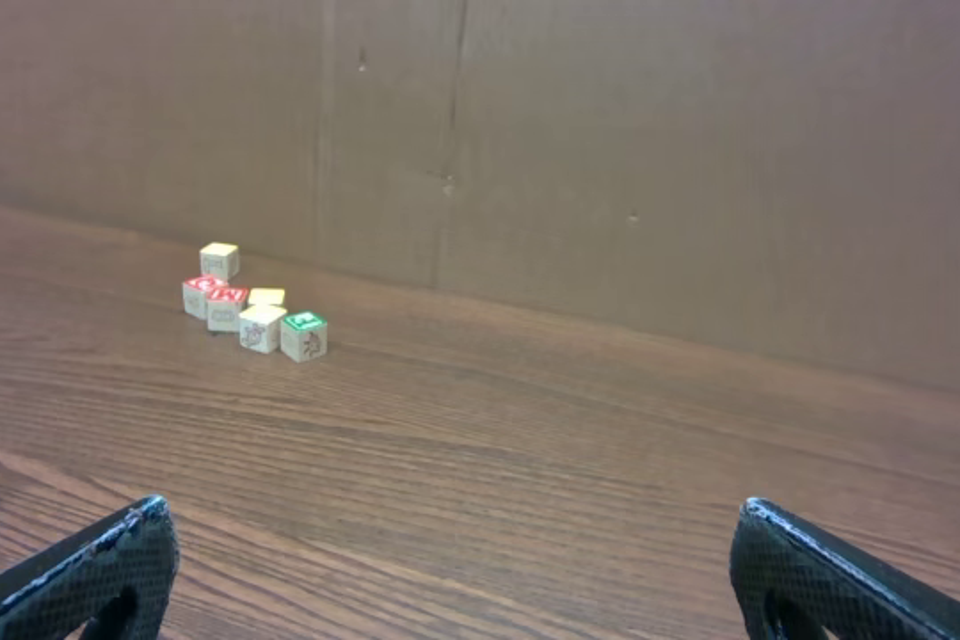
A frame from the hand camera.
What advance is still needed to bring the fingertips level with the white block seen at (303, 326)?
a. 25.4 cm
b. 35.8 cm
c. 50.5 cm
d. 71.1 cm
=> b. 35.8 cm
Figure out whether the white block seen at (303, 326) lies left or right of the hand.
a. left
b. right
=> a. left
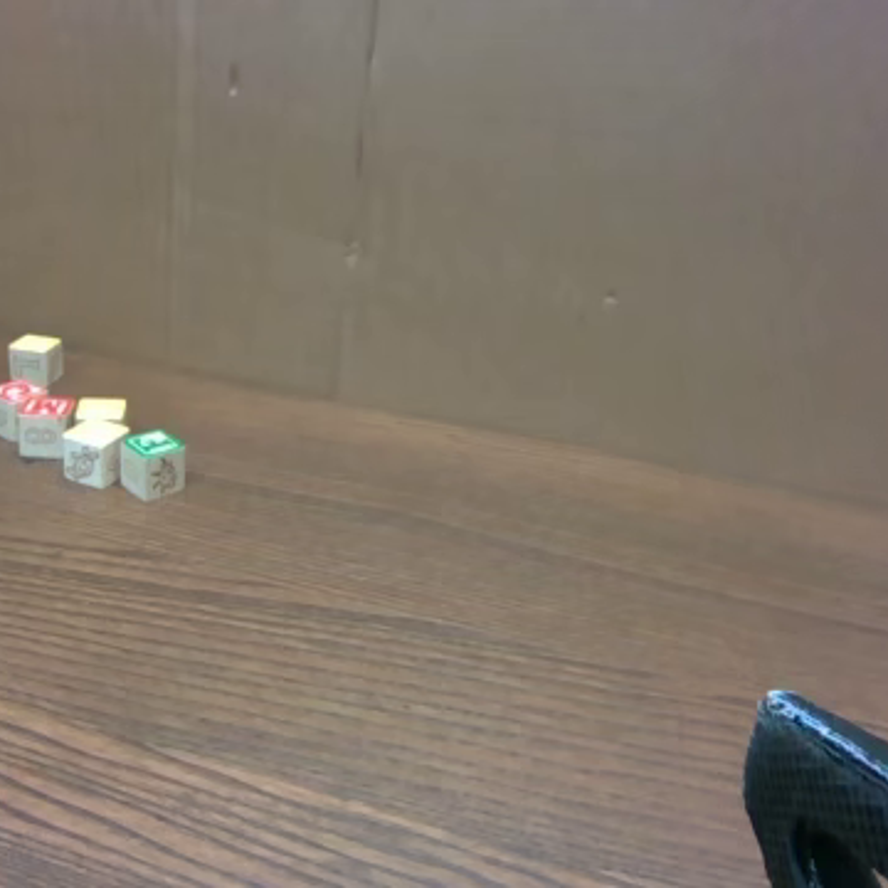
What advance is still needed to bring the fingertips level with the white block seen at (92, 442)?
a. 36.6 cm
b. 21.6 cm
=> a. 36.6 cm
Figure out whether the white block seen at (92, 442) lies left or right of the hand.
a. right
b. left
=> b. left
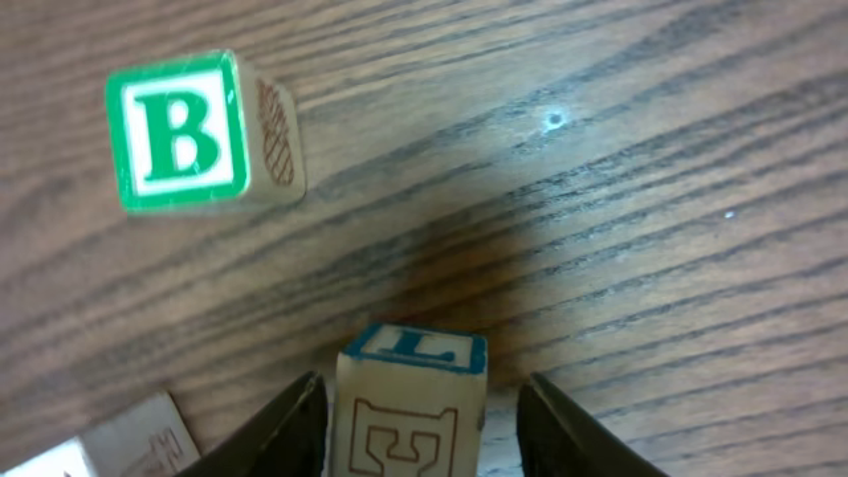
What advance is still needed to bring the fingertips level with the green-lettered block seen at (202, 113)?
a. 7.5 cm
b. 2.9 cm
c. 4.6 cm
d. 1.8 cm
=> d. 1.8 cm
Figure out whether the green-lettered block seen at (202, 113) lies left or right of the hand.
a. left
b. right
=> a. left
